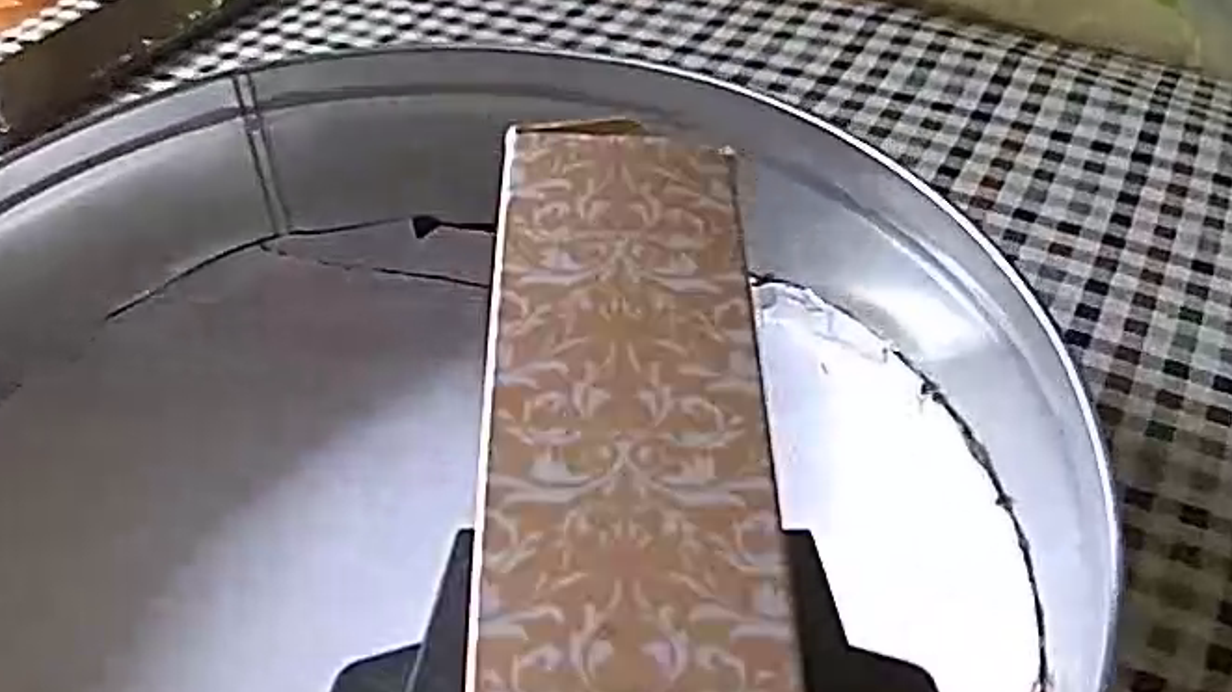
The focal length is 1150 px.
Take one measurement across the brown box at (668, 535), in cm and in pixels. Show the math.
True size ~ 2.4 cm
Edges: (477, 535), (780, 535)
Size in the image = 780 - 477 = 303 px
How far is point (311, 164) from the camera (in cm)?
30.0
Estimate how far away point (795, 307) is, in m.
0.272
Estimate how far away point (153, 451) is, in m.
0.259
